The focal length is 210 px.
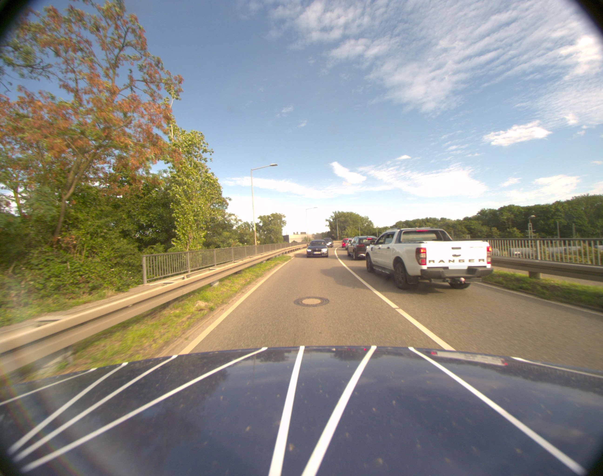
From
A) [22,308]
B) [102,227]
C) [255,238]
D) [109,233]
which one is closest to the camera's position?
[22,308]

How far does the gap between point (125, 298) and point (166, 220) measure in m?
8.56

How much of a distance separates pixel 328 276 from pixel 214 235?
1425cm

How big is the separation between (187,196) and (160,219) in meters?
6.45

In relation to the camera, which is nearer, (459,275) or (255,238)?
(459,275)

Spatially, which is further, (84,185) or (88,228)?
(84,185)

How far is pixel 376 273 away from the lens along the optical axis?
9380 mm

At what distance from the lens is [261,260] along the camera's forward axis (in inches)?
424

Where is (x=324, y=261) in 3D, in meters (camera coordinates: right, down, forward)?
(1.51, 1.47, 14.86)

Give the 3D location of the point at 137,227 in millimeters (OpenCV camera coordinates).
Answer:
(-10204, -814, 13065)

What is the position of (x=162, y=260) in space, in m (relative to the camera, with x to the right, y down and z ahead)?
(-5.49, 0.78, 8.30)

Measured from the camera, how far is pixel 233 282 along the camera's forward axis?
7561 millimetres

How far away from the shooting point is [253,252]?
1877 centimetres

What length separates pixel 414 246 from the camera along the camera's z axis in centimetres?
657

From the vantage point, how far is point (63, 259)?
6.26 meters

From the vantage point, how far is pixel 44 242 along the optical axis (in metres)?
6.04

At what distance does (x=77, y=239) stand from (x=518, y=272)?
13.2m

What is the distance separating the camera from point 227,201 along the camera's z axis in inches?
797

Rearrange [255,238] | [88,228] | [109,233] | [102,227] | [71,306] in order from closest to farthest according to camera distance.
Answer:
[71,306], [88,228], [102,227], [109,233], [255,238]

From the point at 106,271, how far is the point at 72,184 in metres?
2.91

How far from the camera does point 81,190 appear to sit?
7.21 meters

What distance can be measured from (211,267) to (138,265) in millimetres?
3760

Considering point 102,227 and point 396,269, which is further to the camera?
point 102,227
